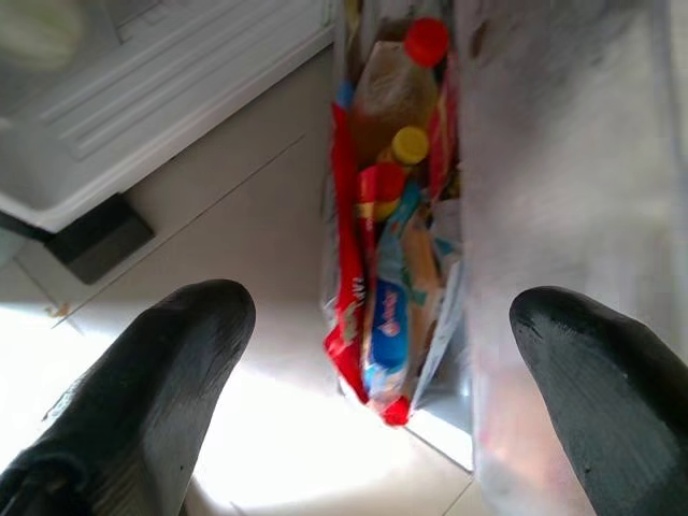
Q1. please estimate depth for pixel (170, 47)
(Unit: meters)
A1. About 0.524 meters from the camera.

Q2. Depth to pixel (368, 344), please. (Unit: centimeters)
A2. Maybe 34.0 centimeters.

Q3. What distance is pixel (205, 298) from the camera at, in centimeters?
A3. The camera is 8.5 centimeters from pixel (205, 298).

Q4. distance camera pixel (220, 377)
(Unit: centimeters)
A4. Estimated at 8.8 centimeters.

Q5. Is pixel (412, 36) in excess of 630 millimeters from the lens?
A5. Nope

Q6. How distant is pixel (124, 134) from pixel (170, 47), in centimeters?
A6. It comes to 12.2 centimeters.

